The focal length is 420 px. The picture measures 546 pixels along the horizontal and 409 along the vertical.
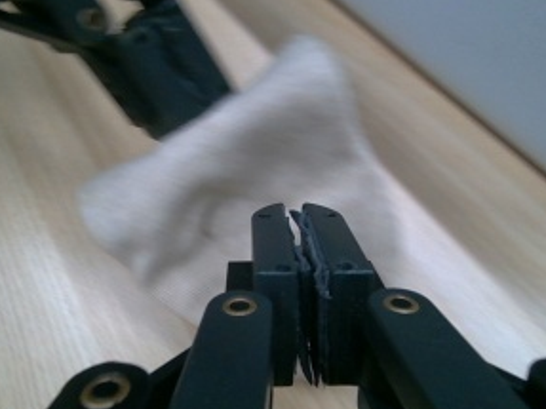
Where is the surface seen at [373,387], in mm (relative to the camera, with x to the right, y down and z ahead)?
(16, 29, 65)

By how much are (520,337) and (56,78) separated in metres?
0.212

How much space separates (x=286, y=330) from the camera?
68mm

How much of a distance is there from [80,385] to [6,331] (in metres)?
0.106

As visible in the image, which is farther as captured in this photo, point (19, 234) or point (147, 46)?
point (19, 234)

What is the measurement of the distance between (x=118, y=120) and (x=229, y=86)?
0.282 feet

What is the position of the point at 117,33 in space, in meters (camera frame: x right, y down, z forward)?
(-0.039, -0.043, 0.102)

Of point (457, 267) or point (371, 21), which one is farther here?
point (371, 21)

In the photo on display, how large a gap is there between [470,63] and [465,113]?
0.96 inches

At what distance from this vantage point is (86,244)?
0.489 ft

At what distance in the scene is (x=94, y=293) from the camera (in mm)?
140

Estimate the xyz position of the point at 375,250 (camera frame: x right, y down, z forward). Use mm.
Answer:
(33, 15, 134)

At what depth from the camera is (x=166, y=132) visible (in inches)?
4.17

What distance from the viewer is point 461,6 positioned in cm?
14.3

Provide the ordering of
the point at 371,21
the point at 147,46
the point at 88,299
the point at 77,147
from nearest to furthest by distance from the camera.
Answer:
the point at 147,46
the point at 88,299
the point at 77,147
the point at 371,21

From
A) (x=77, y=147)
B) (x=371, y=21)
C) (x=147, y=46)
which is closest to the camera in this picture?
(x=147, y=46)

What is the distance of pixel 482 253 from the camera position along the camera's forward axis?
0.145m

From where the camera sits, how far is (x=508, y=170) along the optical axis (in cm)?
16.0

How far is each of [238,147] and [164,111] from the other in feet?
0.073

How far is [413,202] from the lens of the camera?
0.155 m

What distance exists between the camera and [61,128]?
0.570 ft

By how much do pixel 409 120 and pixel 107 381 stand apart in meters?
0.154

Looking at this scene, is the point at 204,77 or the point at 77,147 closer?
the point at 204,77
